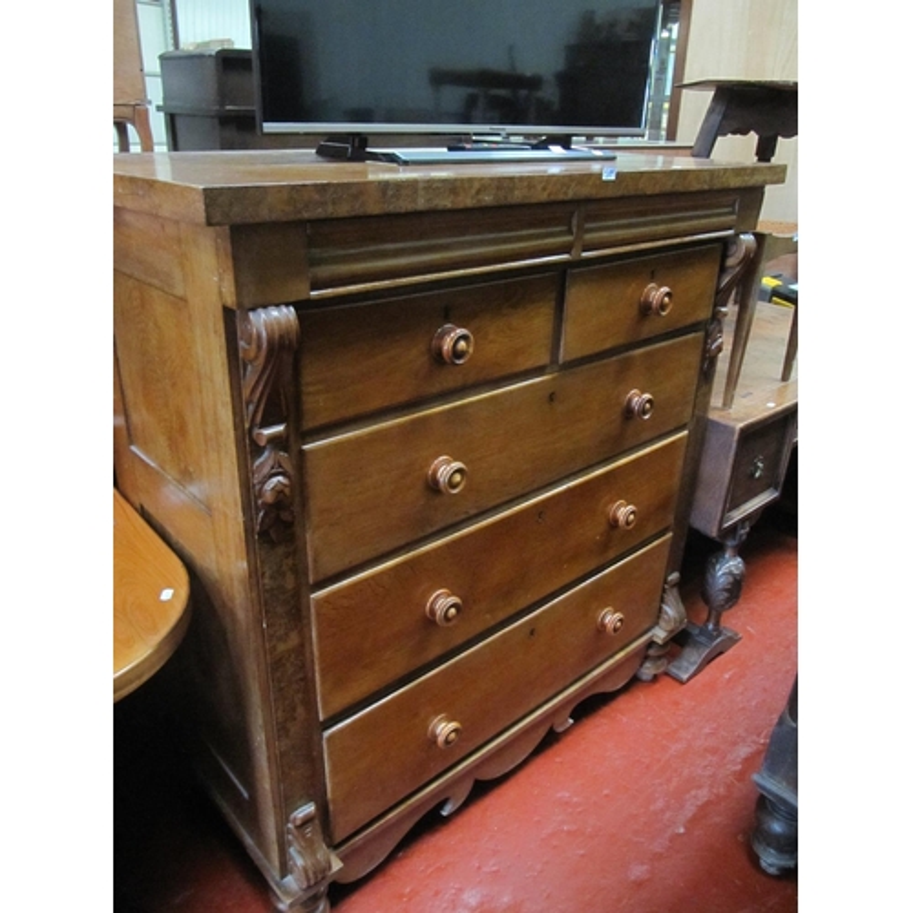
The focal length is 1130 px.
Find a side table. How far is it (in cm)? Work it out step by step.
Pixel: (740, 477)
Edge pixels: (689, 678), (776, 305)
Span in pixels = √((776 − 689)² + (678 − 305)²) = 383 px
Actual span ≈ 89.5 cm
Depth = focal length × actual span ÷ span in pixels = 1130 × 89.5 ÷ 383 = 264.1 cm
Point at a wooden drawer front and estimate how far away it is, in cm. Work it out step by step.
Pixel: (492, 451)
Edge pixels: (309, 521), (696, 367)
Span in pixels = √((696 − 309)² + (521 − 367)²) = 417 px
Actual span ≈ 72.5 cm
Depth = focal length × actual span ÷ span in pixels = 1130 × 72.5 ÷ 417 = 196.5 cm
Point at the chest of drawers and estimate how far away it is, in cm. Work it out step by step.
Pixel: (409, 459)
Edge pixels: (278, 902), (503, 168)
Span in pixels = √((503 − 278)² + (902 − 168)²) = 768 px
Actual span ≈ 130.5 cm
Depth = focal length × actual span ÷ span in pixels = 1130 × 130.5 ÷ 768 = 192.0 cm
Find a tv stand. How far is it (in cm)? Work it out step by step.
Pixel: (459, 152)
Edge pixels: (316, 148), (612, 152)
Span in pixels = √((612 − 316)² + (152 − 148)²) = 296 px
Actual span ≈ 51.9 cm
Depth = focal length × actual span ÷ span in pixels = 1130 × 51.9 ÷ 296 = 198.1 cm
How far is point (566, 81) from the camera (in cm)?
211.2
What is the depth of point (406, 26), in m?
1.893
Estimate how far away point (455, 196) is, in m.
1.707
